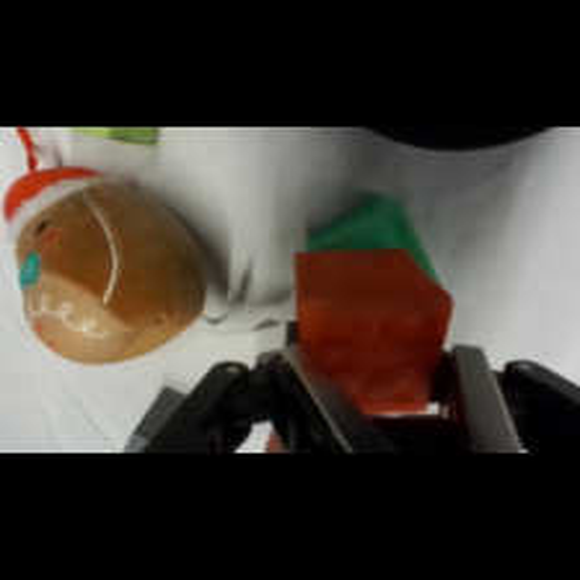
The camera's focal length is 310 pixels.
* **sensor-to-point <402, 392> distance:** 12 cm
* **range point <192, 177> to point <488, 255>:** 20 cm
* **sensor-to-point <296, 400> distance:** 9 cm
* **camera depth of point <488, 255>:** 21 cm
